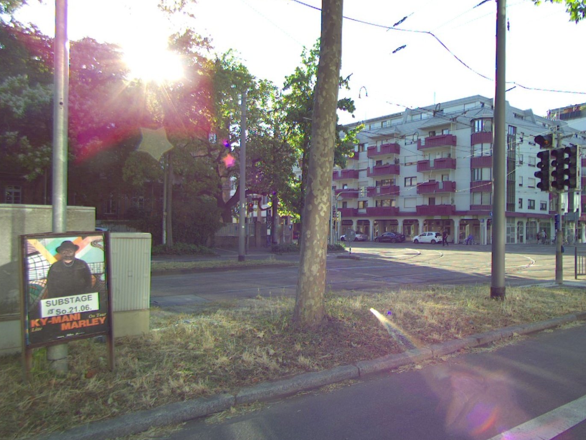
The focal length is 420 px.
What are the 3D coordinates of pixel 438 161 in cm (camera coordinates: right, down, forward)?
(1806, -702, 5164)

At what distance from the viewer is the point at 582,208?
64.5 metres

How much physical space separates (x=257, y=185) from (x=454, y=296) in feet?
68.9

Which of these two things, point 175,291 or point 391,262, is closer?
point 175,291

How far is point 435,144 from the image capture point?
5328 cm

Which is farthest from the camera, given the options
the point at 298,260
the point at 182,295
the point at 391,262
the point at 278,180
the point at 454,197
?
the point at 454,197

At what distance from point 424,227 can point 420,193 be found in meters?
6.18

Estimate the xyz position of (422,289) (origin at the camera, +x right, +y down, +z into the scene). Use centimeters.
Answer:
(268, 138, 862)

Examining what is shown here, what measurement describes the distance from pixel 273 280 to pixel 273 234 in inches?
843

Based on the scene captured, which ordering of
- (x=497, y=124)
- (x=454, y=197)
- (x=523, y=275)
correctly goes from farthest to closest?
(x=454, y=197) → (x=523, y=275) → (x=497, y=124)

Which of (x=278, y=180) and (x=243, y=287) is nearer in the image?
(x=243, y=287)

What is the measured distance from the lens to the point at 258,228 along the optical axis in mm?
31829

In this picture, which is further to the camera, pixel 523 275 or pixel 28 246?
pixel 523 275

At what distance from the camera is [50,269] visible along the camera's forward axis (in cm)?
351

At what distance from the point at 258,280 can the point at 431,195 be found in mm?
46743

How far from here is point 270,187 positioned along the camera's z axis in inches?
1148

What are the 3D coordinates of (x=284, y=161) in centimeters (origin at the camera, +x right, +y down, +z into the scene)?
(-56, -372, 2801)

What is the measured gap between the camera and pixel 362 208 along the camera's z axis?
6245cm

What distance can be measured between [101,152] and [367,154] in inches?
1548

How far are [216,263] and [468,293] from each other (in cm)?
928

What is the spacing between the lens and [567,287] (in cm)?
934

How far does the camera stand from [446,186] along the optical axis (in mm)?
51033

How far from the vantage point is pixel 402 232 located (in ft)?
201
